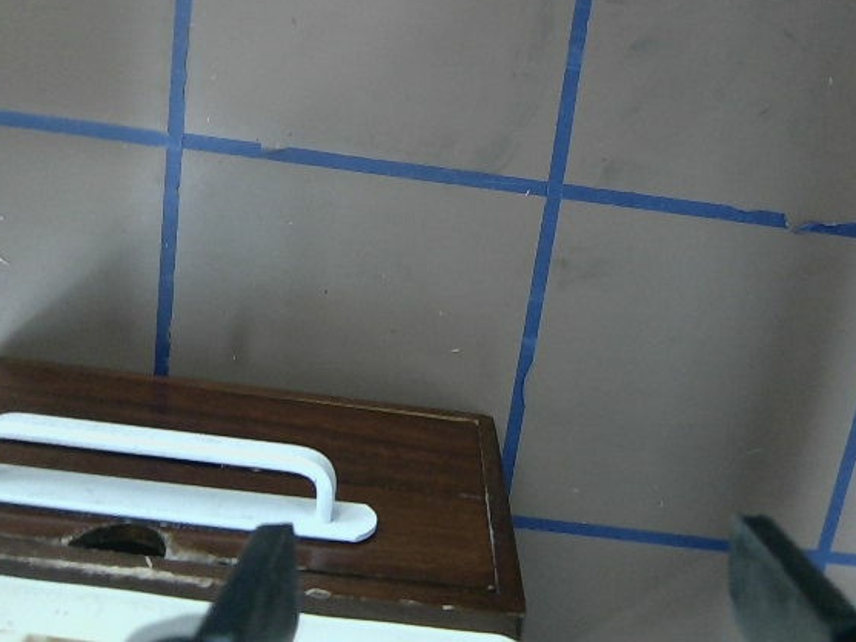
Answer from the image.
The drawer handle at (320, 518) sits 187 millimeters from the gripper's fingertips.
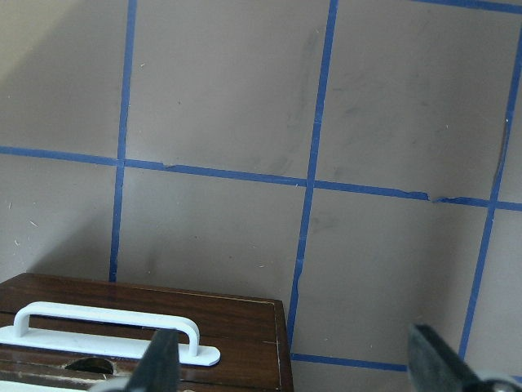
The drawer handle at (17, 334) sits 297 millimeters from the gripper's fingertips.
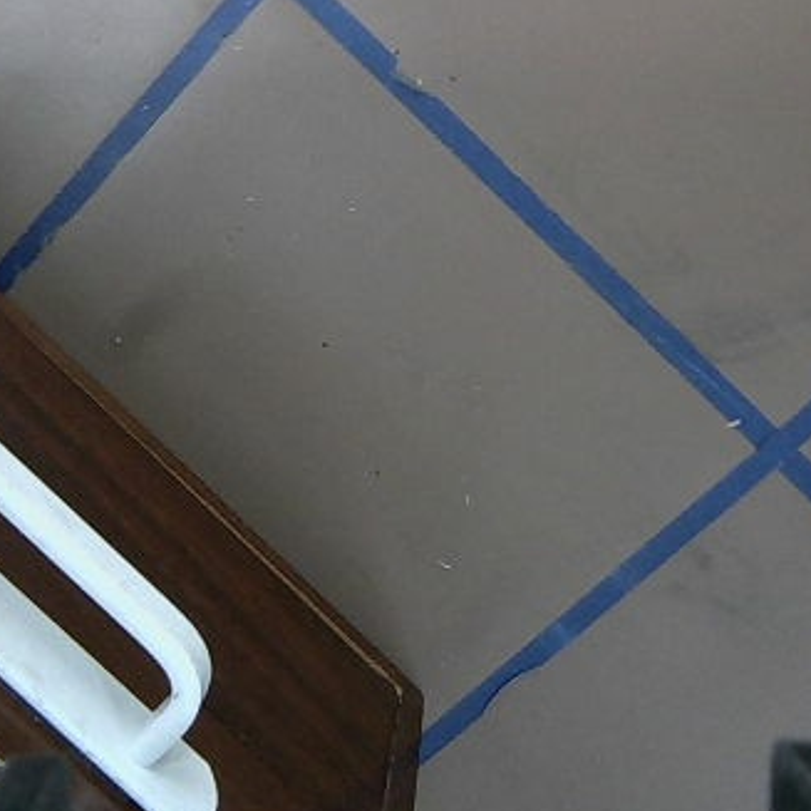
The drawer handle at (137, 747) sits 136 millimeters from the gripper's fingertips.
